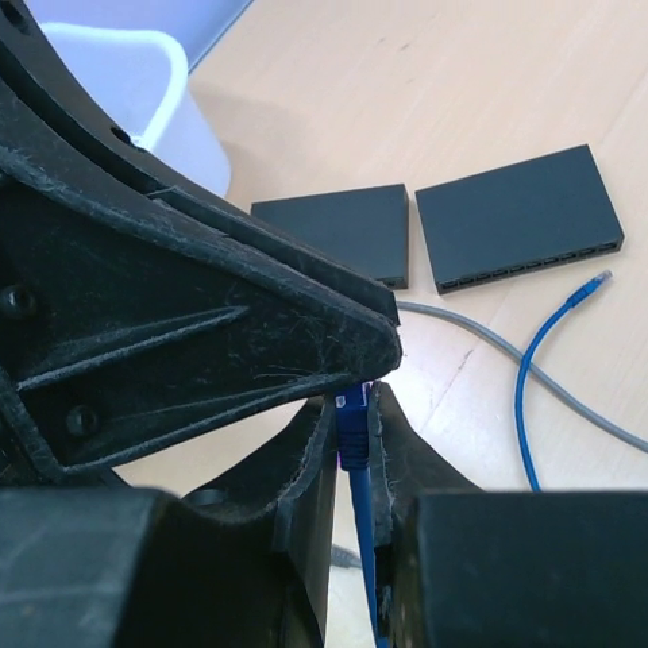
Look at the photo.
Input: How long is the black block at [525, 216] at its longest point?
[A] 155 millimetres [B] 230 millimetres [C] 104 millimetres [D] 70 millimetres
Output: [A]
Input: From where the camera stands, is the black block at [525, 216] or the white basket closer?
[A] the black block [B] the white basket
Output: [A]
